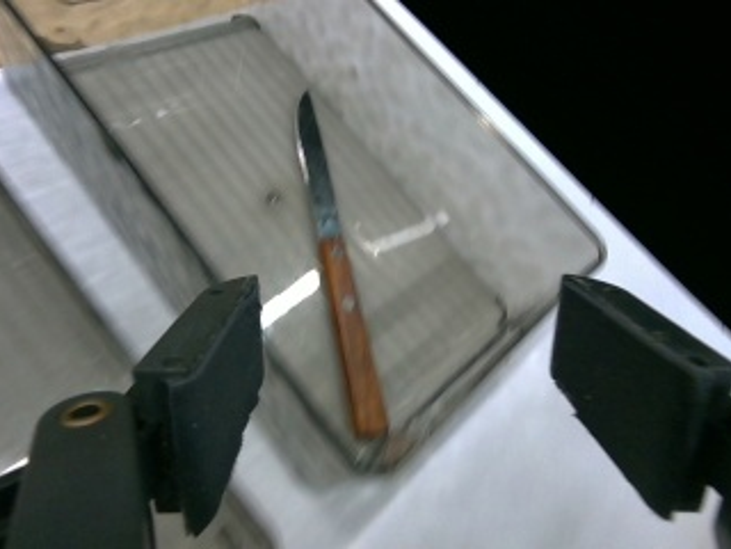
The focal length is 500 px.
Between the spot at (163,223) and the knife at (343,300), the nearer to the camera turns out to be the spot at (163,223).
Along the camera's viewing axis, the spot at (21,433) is 0.182 m out.
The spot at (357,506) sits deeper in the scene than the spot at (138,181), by 0.049 m.
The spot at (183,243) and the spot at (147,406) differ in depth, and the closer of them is the spot at (147,406).
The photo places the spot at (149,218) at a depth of 0.174 m.
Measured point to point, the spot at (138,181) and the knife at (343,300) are 0.117 m apart.
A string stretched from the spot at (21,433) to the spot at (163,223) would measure 0.098 m.
